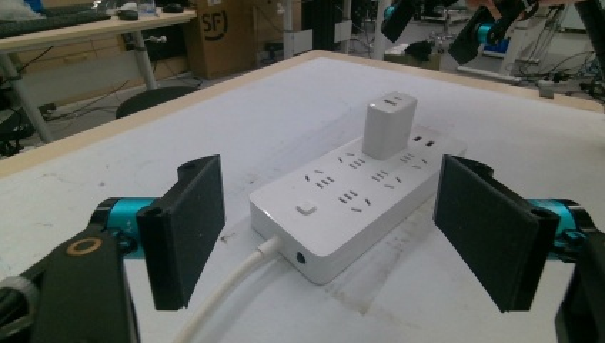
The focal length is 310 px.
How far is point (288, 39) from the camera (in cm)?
227.9
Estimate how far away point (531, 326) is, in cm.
18.9
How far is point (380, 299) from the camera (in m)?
0.204
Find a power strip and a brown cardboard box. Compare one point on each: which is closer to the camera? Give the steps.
Power strip: pixel (333, 206), depth ≈ 23.5 cm
Brown cardboard box: pixel (219, 32), depth ≈ 248.2 cm
Depths: 23.5 < 248.2
Closer to the camera: power strip
